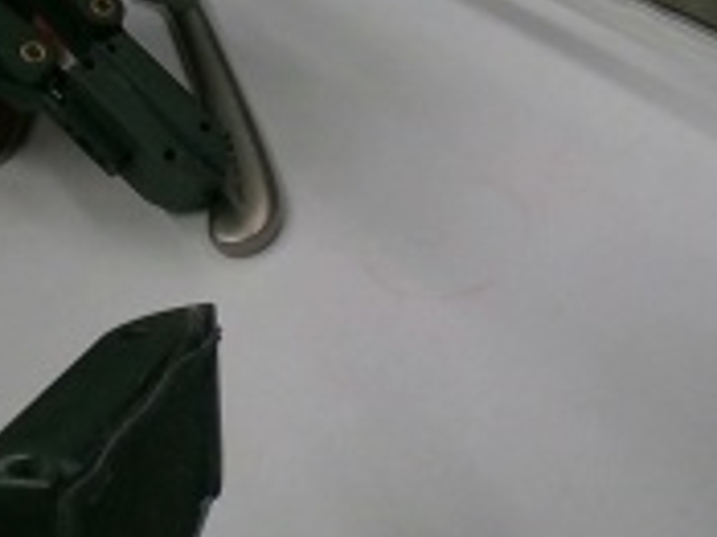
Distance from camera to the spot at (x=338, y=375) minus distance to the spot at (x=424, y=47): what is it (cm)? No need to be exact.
Around -7 centimetres.
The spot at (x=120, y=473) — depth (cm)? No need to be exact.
Around 7 centimetres.
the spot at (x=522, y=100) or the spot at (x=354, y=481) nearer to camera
The spot at (x=354, y=481).
